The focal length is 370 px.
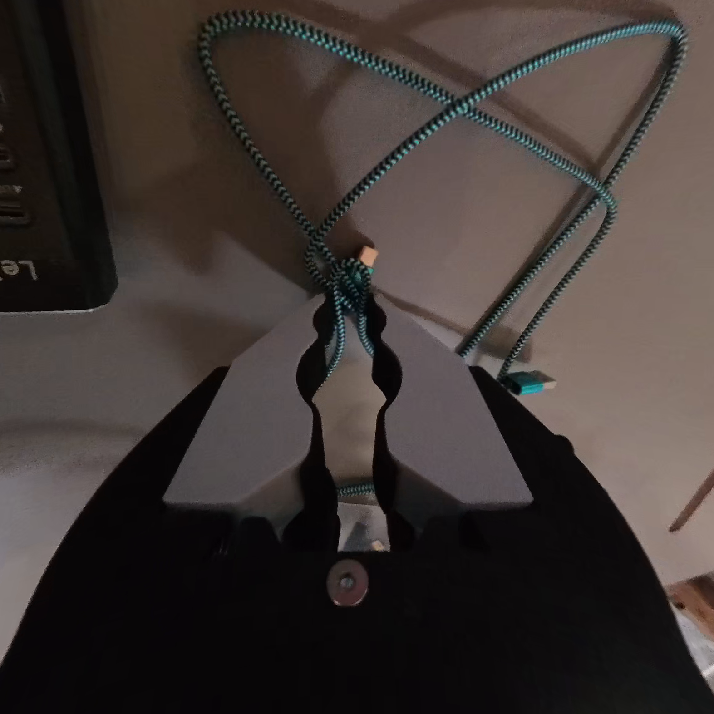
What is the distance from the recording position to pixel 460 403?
86 mm

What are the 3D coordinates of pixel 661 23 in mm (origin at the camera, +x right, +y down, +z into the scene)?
(105, -116, 119)

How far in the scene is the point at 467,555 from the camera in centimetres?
5.6

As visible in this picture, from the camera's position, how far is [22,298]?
0.101 metres

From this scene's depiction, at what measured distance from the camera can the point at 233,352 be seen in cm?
15.8

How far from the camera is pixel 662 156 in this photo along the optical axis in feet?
0.504

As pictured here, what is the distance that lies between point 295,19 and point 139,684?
14.7cm

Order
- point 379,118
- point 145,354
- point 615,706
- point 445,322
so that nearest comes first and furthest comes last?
point 615,706
point 379,118
point 145,354
point 445,322

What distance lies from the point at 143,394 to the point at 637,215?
0.238m

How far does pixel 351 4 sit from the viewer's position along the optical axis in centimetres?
10.0

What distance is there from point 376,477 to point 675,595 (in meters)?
3.964

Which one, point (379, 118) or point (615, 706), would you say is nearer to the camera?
point (615, 706)

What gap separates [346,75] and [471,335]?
12.5cm

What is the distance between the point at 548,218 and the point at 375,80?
0.095 meters

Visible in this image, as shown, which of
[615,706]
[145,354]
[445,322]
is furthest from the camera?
[445,322]

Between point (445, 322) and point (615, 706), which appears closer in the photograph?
point (615, 706)

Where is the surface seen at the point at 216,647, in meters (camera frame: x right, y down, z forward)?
(-0.017, 0.035, 0.047)

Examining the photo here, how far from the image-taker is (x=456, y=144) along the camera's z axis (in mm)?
130

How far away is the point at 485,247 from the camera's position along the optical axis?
158 millimetres

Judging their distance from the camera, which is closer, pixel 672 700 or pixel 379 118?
pixel 672 700

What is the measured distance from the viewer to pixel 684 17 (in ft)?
0.405

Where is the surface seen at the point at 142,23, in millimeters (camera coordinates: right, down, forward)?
(-59, -92, 92)
